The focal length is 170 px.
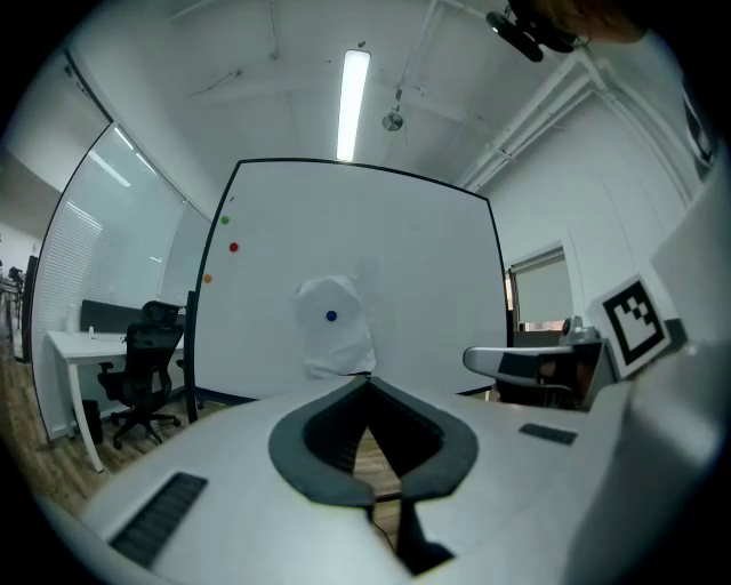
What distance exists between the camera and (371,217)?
58.2cm

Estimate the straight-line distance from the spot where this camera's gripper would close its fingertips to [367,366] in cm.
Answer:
40.9

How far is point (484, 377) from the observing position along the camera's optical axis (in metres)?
0.555

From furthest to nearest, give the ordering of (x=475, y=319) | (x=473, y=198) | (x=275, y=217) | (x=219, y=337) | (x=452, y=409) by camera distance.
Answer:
(x=473, y=198)
(x=475, y=319)
(x=275, y=217)
(x=219, y=337)
(x=452, y=409)

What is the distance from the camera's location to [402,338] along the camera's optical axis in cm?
52.4

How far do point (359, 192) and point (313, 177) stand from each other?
0.188m

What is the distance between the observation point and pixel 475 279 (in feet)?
2.036

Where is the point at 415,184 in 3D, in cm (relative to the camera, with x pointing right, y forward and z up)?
(21.1, 65.3, 46.4)

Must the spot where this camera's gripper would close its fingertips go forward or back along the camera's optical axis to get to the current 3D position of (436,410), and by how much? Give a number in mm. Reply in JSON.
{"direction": "back", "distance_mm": 46}

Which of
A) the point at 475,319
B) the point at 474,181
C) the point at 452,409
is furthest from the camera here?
the point at 474,181

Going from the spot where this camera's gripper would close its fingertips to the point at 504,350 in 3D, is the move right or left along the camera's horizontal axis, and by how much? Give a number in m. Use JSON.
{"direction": "right", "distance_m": 0.110}

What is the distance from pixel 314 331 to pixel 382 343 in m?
0.203

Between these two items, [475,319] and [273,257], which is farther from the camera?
[475,319]

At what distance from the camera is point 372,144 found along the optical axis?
6.639ft

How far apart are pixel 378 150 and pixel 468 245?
2404 mm

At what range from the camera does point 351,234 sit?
1.823 ft

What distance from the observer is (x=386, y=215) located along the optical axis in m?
0.595

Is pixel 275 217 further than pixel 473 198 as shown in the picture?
No

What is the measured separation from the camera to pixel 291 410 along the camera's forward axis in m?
0.062

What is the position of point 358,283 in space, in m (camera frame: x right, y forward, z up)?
(-0.024, 0.529, 0.027)

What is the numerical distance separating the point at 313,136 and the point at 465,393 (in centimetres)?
318.3

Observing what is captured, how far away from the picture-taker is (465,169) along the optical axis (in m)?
2.156

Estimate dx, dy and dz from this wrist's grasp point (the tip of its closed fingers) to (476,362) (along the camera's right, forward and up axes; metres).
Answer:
(0.093, 0.025, -0.011)

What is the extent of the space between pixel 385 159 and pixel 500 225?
1913 mm

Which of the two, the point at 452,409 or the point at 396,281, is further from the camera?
the point at 396,281

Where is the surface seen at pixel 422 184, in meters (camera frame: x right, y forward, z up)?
(0.244, 0.661, 0.473)

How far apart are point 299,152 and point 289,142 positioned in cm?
22.9
